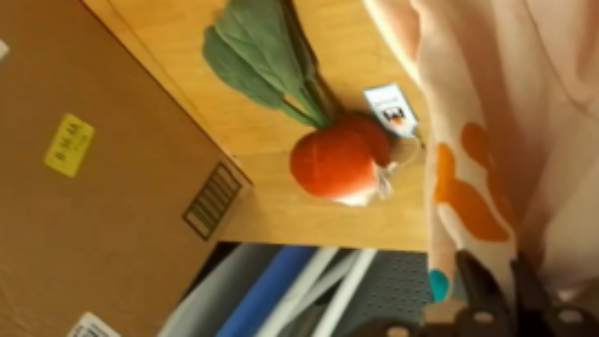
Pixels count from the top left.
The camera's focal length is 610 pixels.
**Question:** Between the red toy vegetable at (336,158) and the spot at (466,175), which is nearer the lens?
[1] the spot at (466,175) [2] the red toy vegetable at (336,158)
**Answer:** [1]

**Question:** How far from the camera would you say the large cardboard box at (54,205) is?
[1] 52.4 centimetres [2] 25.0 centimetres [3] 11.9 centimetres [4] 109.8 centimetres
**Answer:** [1]

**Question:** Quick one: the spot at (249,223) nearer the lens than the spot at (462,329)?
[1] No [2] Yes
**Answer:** [1]

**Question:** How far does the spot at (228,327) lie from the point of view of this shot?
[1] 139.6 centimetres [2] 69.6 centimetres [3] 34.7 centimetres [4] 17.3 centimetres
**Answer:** [1]

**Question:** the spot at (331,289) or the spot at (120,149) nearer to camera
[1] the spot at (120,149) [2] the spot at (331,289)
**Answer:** [1]

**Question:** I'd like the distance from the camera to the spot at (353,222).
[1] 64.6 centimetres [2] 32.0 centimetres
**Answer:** [1]

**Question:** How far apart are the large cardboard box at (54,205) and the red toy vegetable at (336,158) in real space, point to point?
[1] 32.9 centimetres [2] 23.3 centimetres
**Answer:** [2]

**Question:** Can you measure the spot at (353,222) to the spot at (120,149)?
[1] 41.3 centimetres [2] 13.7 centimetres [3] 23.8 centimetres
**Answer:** [3]

